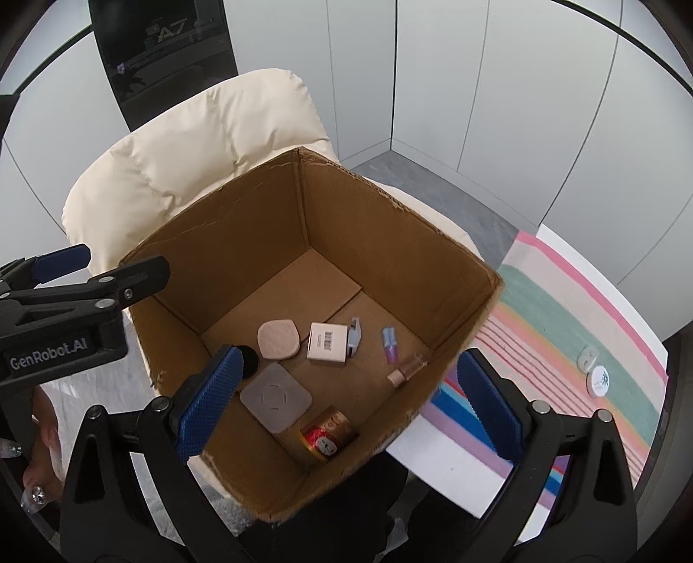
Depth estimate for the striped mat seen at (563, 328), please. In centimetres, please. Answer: It's roughly 34.6 centimetres from the lens.
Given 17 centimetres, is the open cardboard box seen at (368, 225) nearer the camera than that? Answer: Nope.
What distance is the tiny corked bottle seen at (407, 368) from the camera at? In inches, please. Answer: Close to 14.4 inches.
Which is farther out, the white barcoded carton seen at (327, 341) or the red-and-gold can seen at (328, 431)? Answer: Looks like the white barcoded carton.
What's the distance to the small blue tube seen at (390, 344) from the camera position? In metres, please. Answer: It's about 0.394 metres away.
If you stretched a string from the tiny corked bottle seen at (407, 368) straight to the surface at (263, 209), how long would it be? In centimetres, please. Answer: It comes to 30.6 centimetres.
